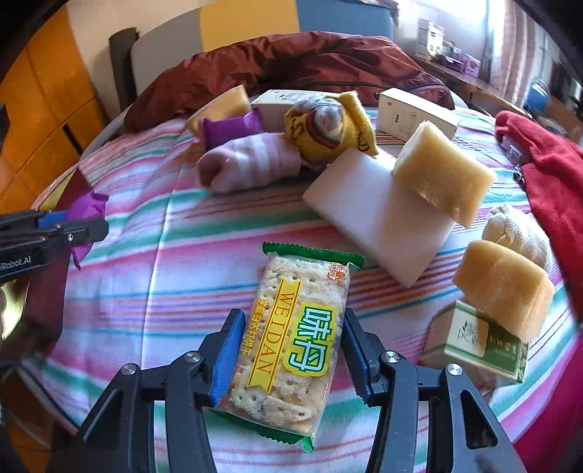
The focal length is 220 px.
Operator: Is the white block at (x=368, y=211) less than 0.26 m away from where the picture was taken? Return a boolean.
Robot: true
Operator: Please determine whether pixel (x=131, y=140) is closer to the camera than pixel (x=288, y=294). Return a boolean.
Robot: false
Operator: The green-edged cracker packet at (x=292, y=338) is how far from the camera?
Robot: 0.098 m
Operator: Of the two, pixel (x=197, y=223) and pixel (x=468, y=212), which is closest to the camera?
Robot: pixel (x=468, y=212)
Operator: Please tell me the depth of pixel (x=361, y=427) as seen from the camera.
Robot: 0.089 m
Operator: Camera distance of pixel (x=301, y=327)?
Robot: 0.101 m
